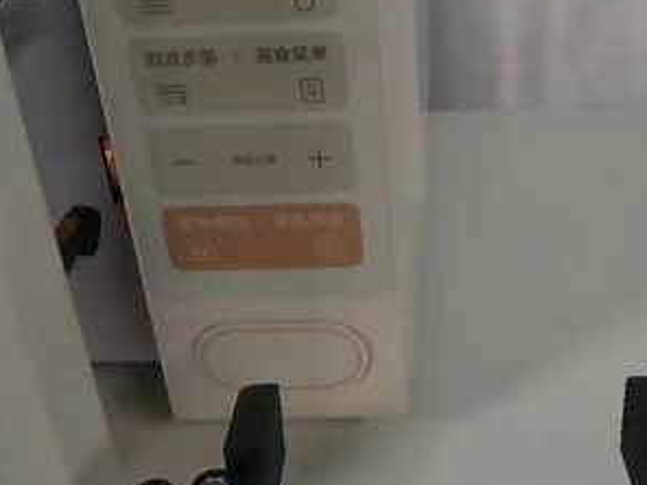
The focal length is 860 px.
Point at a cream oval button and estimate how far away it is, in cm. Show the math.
Position in the image: (241, 355)
Opposite edges: (195, 355), (368, 355)
Size in the image = 368 - 195 = 173 px
Actual size ≈ 5.6 cm
Depth = focal length × actual size / size in the image = 860 × 5.6 / 173 = 27.8 cm
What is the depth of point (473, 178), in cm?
45.4
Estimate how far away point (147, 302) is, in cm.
26.9
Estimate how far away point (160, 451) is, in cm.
29.6
